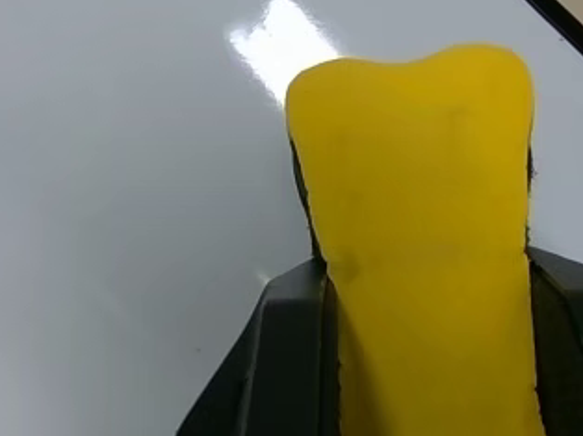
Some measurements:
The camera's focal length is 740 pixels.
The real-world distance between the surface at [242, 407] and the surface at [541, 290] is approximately 0.040 meters.
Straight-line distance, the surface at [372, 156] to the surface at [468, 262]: 0.019 meters.
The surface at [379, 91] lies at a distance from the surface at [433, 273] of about 0.027 meters.
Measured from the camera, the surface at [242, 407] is 0.072 meters away.
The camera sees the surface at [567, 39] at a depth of 0.168 meters.
